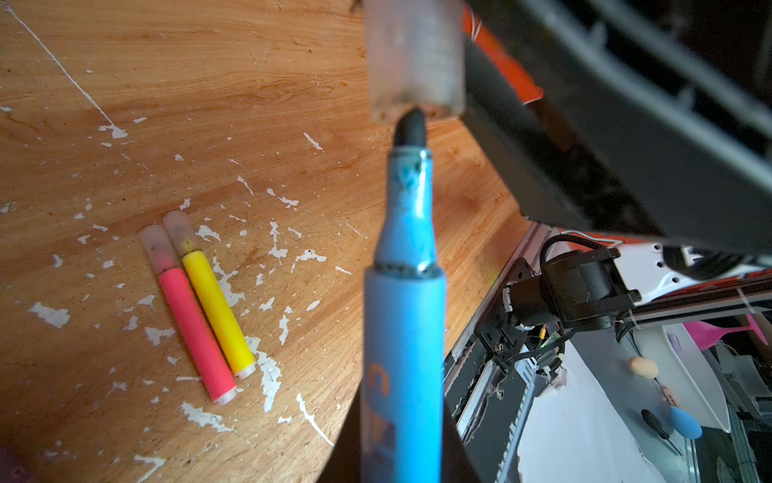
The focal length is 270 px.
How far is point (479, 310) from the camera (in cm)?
38.3
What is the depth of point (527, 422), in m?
0.346
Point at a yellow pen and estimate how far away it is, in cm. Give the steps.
Location: (239, 358)
Opposite edges: (171, 212), (248, 375)
Size in pixels = √((248 − 171)² + (375 − 212)²) = 180 px
Actual size ≈ 13.4 cm
Distance from the camera = focal length × actual size ÷ size in pixels = 270 × 13.4 ÷ 180 = 20.1 cm
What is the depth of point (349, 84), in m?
0.421
